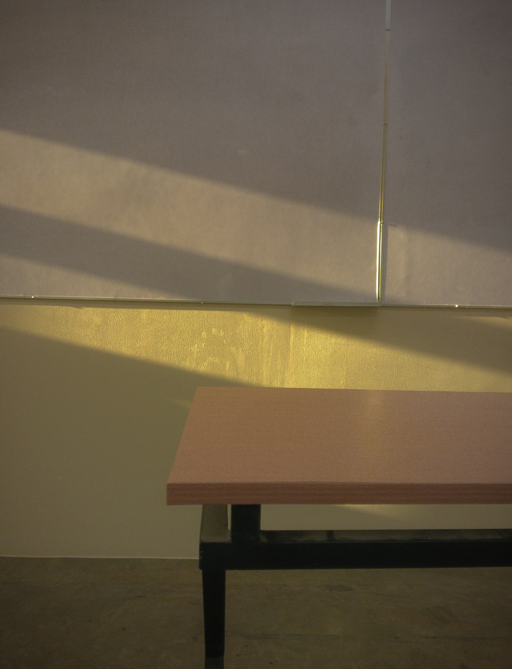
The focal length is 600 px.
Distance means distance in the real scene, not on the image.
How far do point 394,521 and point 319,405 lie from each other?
1.36 m

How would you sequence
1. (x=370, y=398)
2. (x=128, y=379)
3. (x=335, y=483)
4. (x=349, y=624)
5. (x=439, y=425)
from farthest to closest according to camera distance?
(x=128, y=379)
(x=349, y=624)
(x=370, y=398)
(x=439, y=425)
(x=335, y=483)

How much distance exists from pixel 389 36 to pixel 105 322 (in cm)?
161

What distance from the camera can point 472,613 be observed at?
2.17 metres

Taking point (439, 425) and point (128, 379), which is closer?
point (439, 425)

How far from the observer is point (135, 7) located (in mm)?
2350

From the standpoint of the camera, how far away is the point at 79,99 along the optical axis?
7.77ft

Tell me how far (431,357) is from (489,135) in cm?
93

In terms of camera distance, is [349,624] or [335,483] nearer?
[335,483]

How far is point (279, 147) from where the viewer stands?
2398 mm

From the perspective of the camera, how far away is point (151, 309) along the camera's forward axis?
8.11ft

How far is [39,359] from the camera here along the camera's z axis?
249 centimetres

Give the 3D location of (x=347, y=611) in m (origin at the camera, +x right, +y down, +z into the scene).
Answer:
(0.33, 1.00, 2.18)

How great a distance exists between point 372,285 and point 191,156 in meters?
0.89

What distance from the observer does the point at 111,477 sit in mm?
2525

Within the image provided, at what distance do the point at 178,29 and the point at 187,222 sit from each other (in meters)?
0.75

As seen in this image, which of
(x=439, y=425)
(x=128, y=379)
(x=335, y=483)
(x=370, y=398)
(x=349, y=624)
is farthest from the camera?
(x=128, y=379)

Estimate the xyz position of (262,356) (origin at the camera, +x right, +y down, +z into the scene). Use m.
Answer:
(0.03, 0.09, 2.50)

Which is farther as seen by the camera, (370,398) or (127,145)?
(127,145)

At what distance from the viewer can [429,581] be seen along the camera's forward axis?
7.95 feet

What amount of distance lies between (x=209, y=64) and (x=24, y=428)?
5.46ft

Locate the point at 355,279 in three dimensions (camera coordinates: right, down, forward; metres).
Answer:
(0.41, -0.22, 2.45)

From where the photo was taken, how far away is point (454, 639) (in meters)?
2.01
